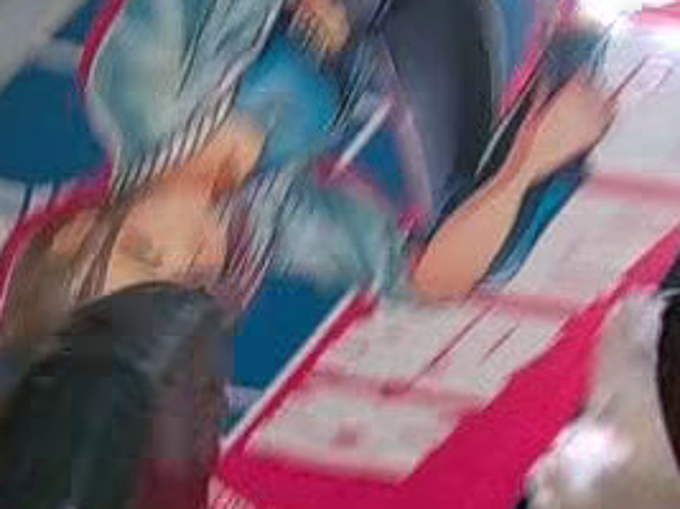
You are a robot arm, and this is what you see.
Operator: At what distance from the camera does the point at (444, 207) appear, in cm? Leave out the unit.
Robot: 21.3
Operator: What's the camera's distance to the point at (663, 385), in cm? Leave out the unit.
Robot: 11.1
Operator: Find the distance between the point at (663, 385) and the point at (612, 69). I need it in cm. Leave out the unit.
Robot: 12.6
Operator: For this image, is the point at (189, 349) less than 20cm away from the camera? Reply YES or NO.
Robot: YES.
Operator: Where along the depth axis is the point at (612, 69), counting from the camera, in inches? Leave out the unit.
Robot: 8.7
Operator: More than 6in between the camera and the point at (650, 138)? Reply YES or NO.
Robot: YES.
